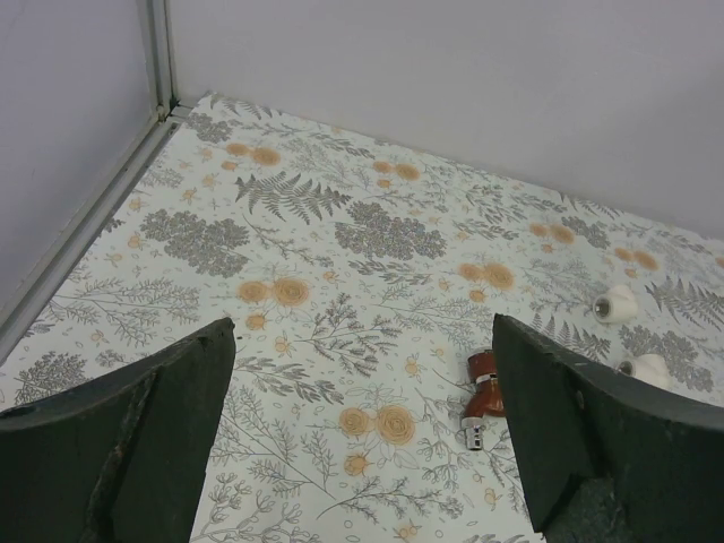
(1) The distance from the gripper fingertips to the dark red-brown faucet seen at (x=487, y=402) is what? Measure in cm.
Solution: 33.5cm
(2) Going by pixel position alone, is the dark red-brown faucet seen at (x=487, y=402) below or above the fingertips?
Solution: below
